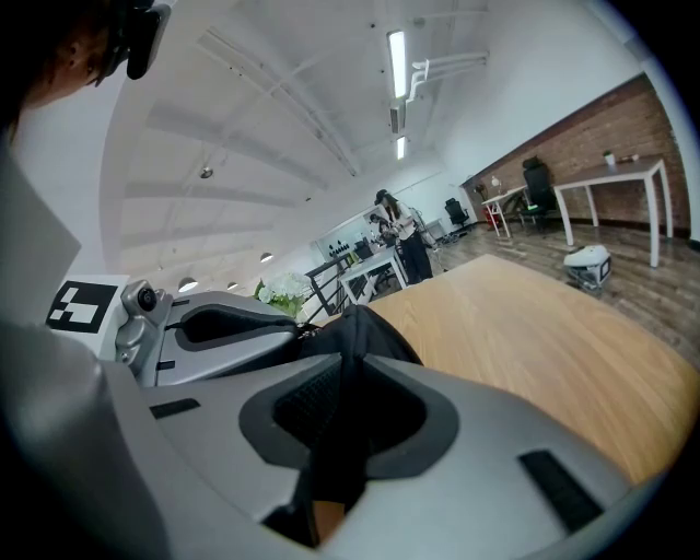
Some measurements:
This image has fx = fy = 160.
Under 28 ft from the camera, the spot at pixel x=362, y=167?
Yes
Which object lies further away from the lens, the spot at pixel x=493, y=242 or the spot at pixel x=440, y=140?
The spot at pixel x=440, y=140
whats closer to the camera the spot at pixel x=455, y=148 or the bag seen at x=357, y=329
The bag seen at x=357, y=329
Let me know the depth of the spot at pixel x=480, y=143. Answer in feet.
About 7.5 ft
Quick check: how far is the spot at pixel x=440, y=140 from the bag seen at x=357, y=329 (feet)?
About 19.0 ft
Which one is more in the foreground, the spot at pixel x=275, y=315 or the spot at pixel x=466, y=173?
The spot at pixel x=275, y=315
